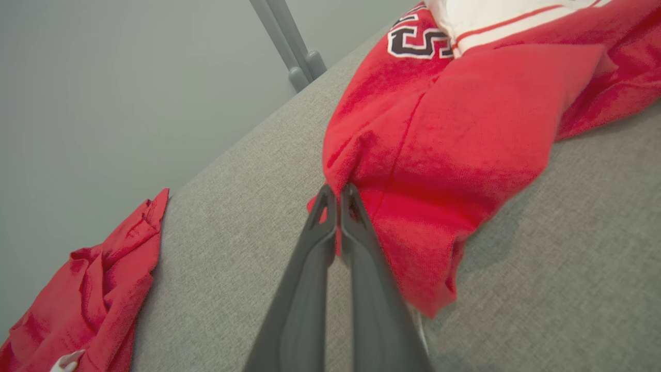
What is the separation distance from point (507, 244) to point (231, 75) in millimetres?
509

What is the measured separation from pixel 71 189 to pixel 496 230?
590mm

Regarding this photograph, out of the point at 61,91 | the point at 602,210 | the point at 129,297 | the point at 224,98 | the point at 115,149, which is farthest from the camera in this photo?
the point at 224,98

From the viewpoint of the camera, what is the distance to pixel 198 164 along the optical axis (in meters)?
0.53

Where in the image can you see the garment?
(465,129)

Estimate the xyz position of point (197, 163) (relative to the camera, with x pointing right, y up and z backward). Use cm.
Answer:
(-28.1, 2.9, -52.4)

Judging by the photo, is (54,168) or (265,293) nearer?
(265,293)

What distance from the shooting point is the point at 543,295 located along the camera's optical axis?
116mm

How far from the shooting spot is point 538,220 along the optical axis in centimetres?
13.1

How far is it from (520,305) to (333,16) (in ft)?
2.03

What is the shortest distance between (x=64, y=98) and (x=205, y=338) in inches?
16.54

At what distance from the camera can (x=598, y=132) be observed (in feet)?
0.48

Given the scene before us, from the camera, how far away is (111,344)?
155 millimetres

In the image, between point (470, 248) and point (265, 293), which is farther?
point (265, 293)

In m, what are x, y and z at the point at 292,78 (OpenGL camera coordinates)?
(-0.087, 0.224, -0.565)

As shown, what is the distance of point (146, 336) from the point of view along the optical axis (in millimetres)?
176

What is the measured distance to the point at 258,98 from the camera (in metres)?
0.54

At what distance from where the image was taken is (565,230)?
0.410 feet
